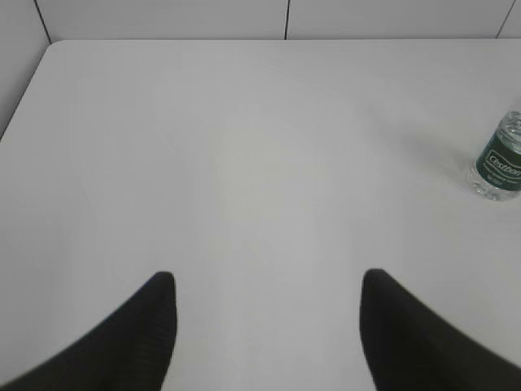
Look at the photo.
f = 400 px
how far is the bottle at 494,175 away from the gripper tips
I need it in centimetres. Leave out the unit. 40.0
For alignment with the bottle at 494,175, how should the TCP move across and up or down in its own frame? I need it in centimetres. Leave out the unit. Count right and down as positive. [24.5, 7.2]
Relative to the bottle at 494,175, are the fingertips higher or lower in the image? lower
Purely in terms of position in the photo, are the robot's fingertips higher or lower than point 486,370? higher
